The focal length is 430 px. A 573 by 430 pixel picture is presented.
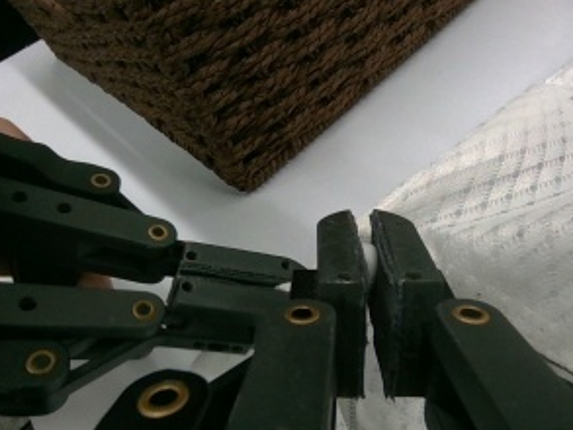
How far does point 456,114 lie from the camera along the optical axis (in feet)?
0.628

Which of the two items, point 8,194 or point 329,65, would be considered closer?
point 8,194

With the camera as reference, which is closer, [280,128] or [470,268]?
[470,268]

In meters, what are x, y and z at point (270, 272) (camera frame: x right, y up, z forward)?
(-0.004, -0.016, 0.117)

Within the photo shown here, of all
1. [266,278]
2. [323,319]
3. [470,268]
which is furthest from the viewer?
[470,268]

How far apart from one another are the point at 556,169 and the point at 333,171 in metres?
0.094

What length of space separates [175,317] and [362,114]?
14.3 centimetres

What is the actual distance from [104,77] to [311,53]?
14.6 centimetres

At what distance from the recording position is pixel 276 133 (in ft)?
0.624

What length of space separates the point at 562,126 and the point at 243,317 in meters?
0.160

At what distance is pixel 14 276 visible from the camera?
0.129m

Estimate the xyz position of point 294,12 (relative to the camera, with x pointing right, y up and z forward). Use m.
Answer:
(0.003, 0.079, 0.166)

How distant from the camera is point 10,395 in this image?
8.8 cm

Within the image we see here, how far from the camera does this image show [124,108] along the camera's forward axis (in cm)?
28.1

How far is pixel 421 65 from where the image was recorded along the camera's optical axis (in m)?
0.217

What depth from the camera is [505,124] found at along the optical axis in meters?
0.182

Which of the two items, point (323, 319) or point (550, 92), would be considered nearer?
point (323, 319)

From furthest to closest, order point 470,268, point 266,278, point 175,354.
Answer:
point 175,354 → point 470,268 → point 266,278

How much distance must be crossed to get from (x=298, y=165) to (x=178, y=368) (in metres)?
0.102

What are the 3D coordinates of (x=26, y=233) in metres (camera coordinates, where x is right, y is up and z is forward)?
(-0.064, -0.005, 0.111)

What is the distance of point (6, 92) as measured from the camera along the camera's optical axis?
0.344 meters

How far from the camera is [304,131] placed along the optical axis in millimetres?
199
